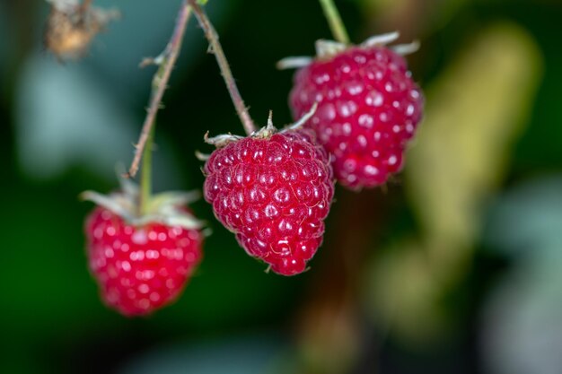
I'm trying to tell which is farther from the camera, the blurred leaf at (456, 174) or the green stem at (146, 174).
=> That's the blurred leaf.
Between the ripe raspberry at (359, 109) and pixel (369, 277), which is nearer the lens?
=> The ripe raspberry at (359, 109) is the nearer one.
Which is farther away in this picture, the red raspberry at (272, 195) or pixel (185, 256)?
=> Pixel (185, 256) is further away.
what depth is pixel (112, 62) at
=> It's about 26.4 centimetres away.
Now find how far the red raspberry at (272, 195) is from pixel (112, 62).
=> About 11.0 centimetres apart.
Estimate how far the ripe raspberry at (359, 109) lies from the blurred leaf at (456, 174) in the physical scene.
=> Looks like 8.9 centimetres.
